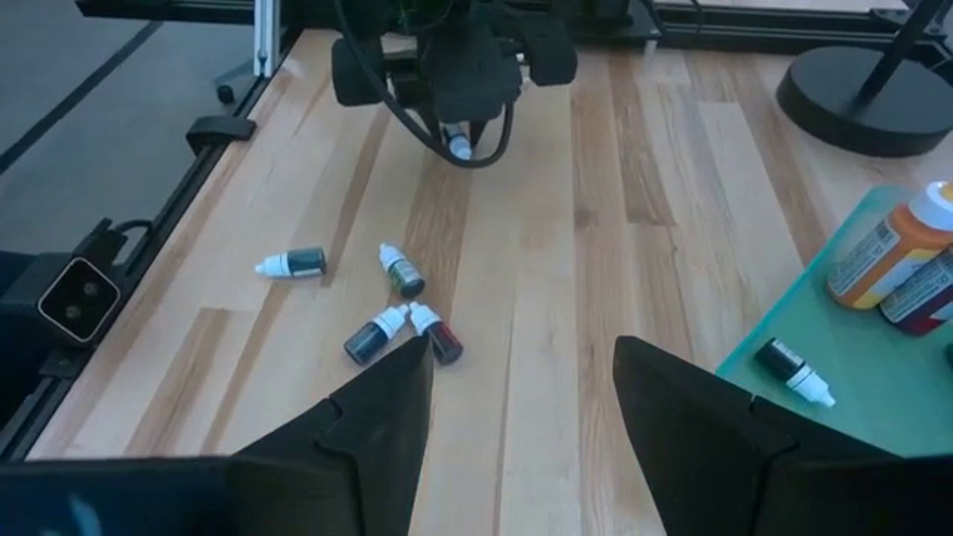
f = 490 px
Operator: Tell me the up/down offset of the green tray at <885, 369> relative to the end effector's line of sight in the wrist image. Use inches.
Robot: Down: 4.5 inches
Operator: my fingertips and the white cap at <392, 319>, less than 5.8 inches apart?
Robot: No
Operator: The small bottle at <912, 235>: nearer than 20 inches to the end effector's fingertips?
Robot: Yes
Operator: how far is the green tray at <885, 369> in front of gripper along the direction its pointing
Use inches.
Robot: 6.9 inches
Operator: Which way is the green tray at <885, 369> from the fingertips, left or right, and how far? Use inches.
Robot: Right: 10.1 inches
